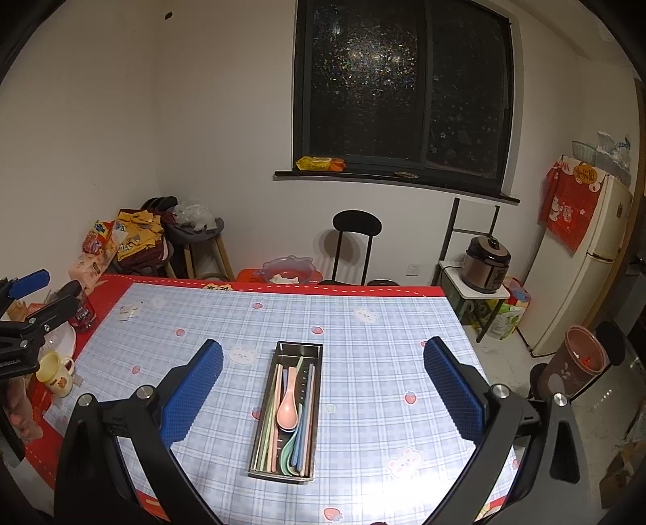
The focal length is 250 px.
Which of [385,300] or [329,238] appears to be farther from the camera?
[329,238]

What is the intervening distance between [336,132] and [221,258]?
995 mm

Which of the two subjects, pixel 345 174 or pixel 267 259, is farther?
pixel 267 259

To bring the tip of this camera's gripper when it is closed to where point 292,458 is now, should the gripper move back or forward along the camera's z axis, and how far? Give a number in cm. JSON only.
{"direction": "forward", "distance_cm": 17.6}

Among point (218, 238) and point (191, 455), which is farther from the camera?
point (218, 238)

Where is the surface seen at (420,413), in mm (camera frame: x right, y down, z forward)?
(194, 282, 396)

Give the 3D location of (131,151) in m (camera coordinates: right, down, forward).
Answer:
(-1.010, -0.626, 0.924)

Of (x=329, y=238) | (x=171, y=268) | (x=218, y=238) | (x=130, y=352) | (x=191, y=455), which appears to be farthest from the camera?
(x=329, y=238)

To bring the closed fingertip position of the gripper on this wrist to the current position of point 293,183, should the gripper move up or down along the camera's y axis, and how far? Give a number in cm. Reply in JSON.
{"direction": "up", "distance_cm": 49.5}

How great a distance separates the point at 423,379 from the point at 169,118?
65.02 inches

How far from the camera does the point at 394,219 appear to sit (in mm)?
1392

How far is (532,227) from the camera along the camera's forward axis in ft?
4.484

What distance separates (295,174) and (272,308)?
844 mm

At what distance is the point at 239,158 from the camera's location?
1.207m

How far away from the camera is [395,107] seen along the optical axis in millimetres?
1151

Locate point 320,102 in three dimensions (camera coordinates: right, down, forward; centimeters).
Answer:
(-0.3, -90.9, 114.5)

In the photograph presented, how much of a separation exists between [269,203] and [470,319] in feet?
5.253

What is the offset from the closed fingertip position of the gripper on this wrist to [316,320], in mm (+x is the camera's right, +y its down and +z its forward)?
(-12, 95, 493)

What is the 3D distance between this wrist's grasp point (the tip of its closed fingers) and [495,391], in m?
0.090

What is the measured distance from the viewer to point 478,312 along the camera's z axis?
4.887 ft

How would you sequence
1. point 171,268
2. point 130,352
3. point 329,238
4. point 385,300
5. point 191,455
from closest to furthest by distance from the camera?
point 191,455, point 130,352, point 385,300, point 171,268, point 329,238

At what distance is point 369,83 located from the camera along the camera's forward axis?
3.546 ft

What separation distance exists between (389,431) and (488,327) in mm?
1446

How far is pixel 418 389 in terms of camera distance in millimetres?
443

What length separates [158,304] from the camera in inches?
24.82

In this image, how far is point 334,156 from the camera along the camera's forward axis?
1.314 meters

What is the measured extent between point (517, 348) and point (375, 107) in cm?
191.6
